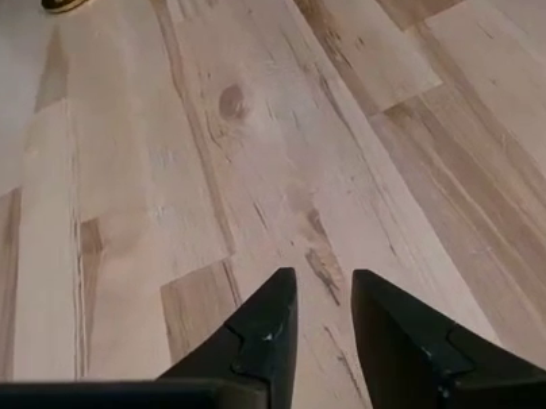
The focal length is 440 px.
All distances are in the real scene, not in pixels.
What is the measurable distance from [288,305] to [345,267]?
0.387 ft

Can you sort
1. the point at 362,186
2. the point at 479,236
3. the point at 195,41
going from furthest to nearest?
1. the point at 195,41
2. the point at 362,186
3. the point at 479,236

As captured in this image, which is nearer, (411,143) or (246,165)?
(411,143)

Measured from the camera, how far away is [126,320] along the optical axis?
0.223 m

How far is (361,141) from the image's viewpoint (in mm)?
229

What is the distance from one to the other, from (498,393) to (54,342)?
0.238 metres

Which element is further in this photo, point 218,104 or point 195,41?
point 195,41

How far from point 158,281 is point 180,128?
0.103 meters

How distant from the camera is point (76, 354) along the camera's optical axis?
22.3 cm

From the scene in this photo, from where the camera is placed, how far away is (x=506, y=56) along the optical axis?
226 millimetres

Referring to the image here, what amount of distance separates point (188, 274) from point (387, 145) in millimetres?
121

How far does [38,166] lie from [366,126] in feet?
0.750

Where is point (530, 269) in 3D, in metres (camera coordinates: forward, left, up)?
(0.170, -0.103, -0.026)

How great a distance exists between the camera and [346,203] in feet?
0.702

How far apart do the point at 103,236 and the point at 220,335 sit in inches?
8.17

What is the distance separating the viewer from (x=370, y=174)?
217mm

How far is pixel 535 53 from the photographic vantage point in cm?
22.0

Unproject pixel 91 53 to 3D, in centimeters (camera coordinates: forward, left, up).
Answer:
(36.6, 14.9, 12.4)

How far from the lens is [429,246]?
189 mm

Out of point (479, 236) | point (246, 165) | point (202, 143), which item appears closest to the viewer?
point (479, 236)

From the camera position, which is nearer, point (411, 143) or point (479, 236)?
point (479, 236)

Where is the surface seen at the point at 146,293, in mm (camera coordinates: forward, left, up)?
(227, 65, -46)

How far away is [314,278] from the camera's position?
0.655 feet
